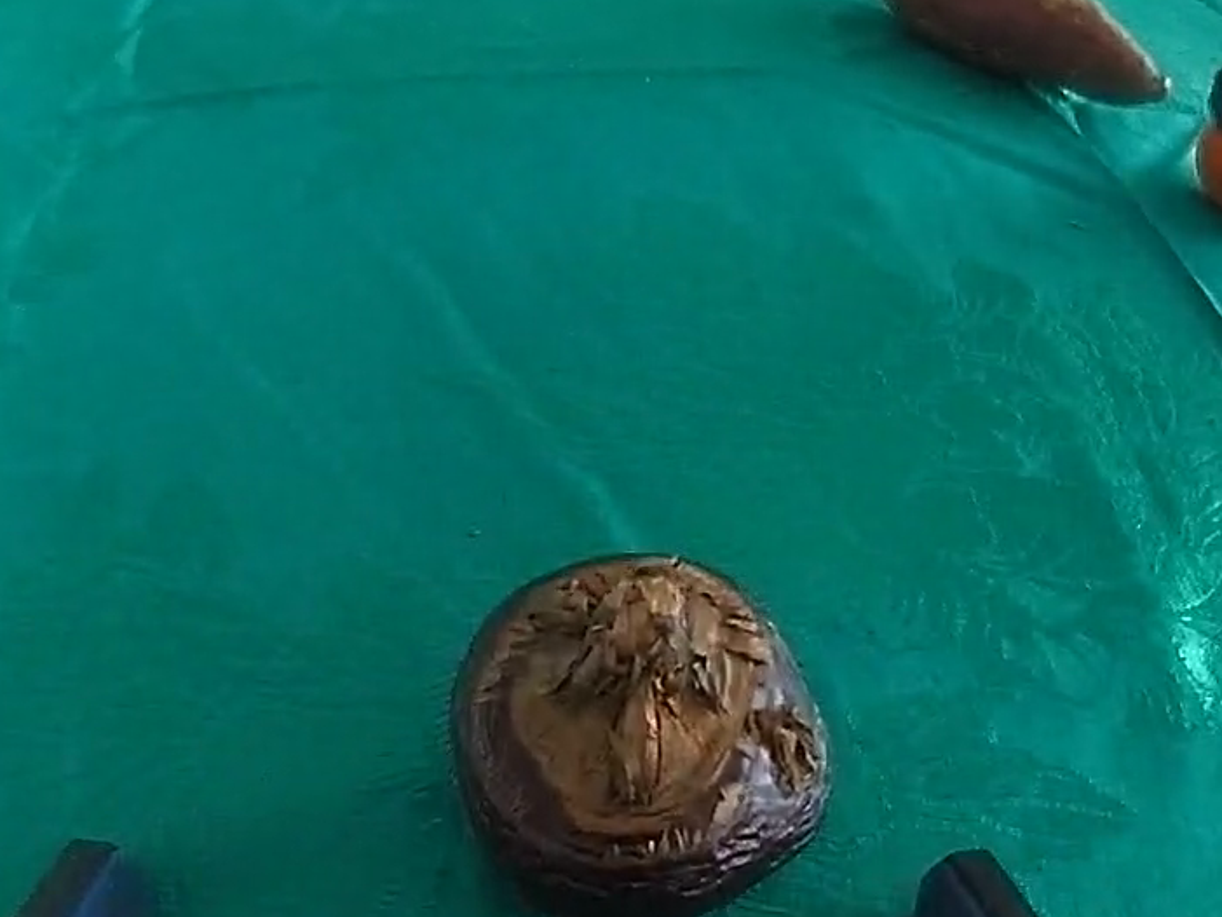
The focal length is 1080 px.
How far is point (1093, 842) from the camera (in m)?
0.120
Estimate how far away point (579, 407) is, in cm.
16.5
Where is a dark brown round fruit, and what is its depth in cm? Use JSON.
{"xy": [638, 743], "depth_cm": 10.3}
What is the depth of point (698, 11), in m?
0.260
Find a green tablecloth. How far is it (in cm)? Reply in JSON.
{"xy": [365, 255], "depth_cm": 19.0}
